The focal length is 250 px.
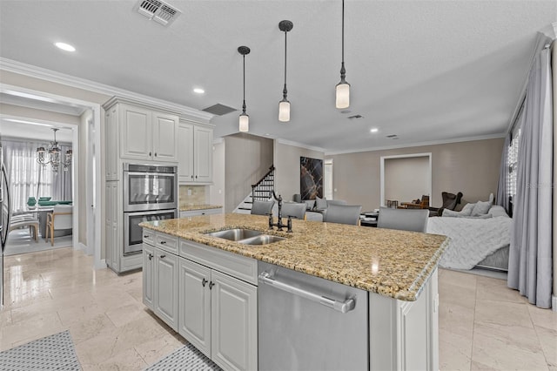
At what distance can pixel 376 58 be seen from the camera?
285 centimetres

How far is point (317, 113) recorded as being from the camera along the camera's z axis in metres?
5.03

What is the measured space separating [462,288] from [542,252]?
3.02 feet

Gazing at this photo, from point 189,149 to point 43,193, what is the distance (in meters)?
7.21

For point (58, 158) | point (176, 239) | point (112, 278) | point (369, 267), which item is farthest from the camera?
point (58, 158)

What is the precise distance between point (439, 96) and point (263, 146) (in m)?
5.92

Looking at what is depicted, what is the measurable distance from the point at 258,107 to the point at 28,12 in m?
3.10

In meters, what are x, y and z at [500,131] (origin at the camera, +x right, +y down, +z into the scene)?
(5.90, -1.42, 6.67)

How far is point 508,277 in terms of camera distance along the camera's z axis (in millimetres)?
3092

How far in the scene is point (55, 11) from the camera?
6.96 ft

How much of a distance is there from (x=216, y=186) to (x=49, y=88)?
15.8 feet

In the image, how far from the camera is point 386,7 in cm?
204

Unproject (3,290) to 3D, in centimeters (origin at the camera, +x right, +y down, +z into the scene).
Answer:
(-330, 126, 302)

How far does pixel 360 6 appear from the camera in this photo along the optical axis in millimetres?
2027

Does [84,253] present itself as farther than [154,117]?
Yes

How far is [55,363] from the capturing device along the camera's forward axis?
1.81 m

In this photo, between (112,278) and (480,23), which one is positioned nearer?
(480,23)

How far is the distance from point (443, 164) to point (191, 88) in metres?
7.67

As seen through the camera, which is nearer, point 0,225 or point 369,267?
point 369,267

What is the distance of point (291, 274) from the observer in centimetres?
123

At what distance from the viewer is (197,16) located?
86.0 inches

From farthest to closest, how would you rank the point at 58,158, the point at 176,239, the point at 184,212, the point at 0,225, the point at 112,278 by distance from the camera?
the point at 58,158
the point at 184,212
the point at 112,278
the point at 0,225
the point at 176,239

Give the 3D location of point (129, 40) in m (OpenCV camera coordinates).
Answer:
(-1.50, -1.46, 2.53)
